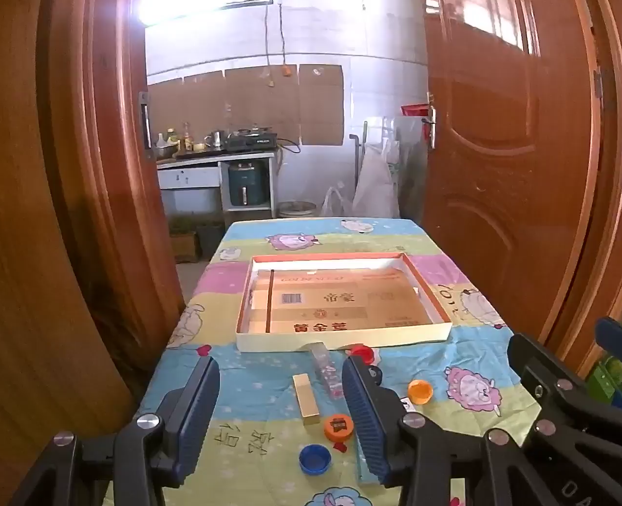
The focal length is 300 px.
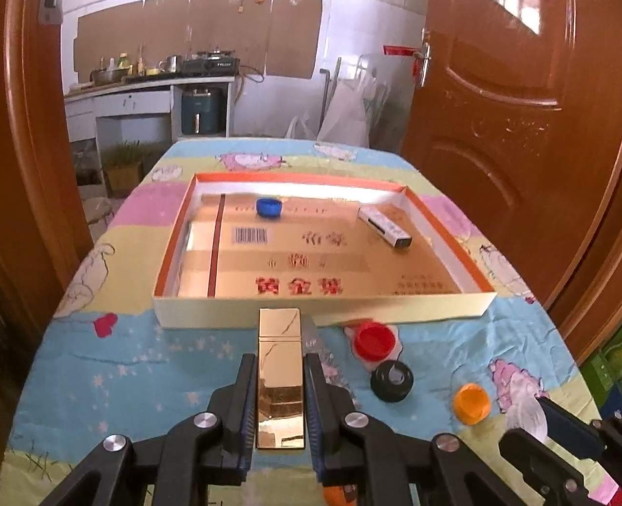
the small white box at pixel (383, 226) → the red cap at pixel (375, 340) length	162 mm
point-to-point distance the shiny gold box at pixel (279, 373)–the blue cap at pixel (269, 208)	254 mm
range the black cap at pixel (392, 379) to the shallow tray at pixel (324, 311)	71 mm
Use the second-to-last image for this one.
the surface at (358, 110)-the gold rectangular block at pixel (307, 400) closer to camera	The gold rectangular block at pixel (307, 400)
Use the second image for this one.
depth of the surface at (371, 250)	317 mm
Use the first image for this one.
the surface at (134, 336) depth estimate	316 mm
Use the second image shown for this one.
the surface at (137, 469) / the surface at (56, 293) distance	239 mm
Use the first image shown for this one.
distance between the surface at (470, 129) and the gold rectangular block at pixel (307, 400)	979 mm
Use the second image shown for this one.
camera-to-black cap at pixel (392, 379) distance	185 mm
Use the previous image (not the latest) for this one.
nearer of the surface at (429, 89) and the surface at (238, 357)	The surface at (238, 357)
